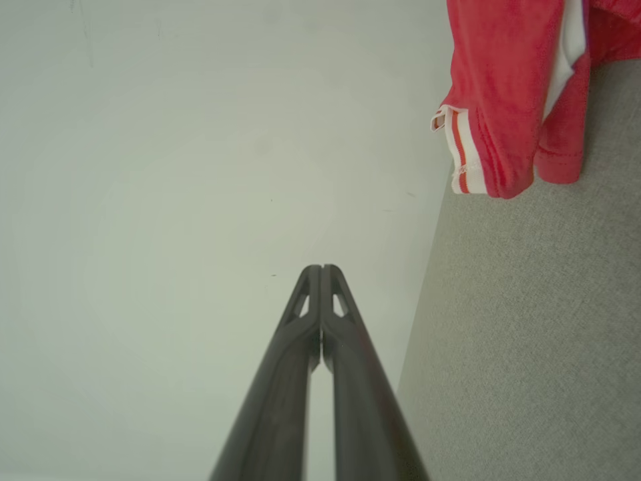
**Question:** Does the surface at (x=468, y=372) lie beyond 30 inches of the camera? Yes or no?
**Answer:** No.

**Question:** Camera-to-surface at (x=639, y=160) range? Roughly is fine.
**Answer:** Roughly 5 inches.

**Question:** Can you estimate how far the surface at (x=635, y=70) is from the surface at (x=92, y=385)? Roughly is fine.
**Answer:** Roughly 40 inches.

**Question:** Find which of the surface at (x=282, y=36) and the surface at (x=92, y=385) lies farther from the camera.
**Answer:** The surface at (x=92, y=385).

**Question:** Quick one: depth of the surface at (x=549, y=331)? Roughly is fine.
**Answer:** Roughly 7 inches.

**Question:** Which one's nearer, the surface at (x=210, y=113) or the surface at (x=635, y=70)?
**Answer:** The surface at (x=635, y=70).

